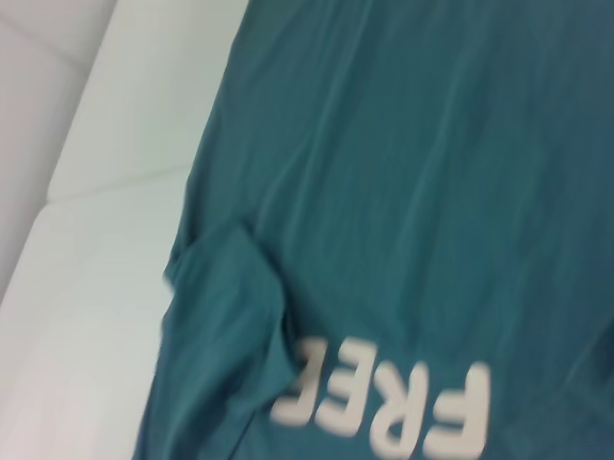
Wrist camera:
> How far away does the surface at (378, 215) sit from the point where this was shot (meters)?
about 0.42m
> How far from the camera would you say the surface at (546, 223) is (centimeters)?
about 33cm
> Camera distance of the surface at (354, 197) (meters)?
about 0.44m
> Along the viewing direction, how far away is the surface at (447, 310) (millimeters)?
about 355mm
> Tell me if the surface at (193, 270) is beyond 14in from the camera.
yes
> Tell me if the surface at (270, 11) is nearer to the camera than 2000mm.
yes
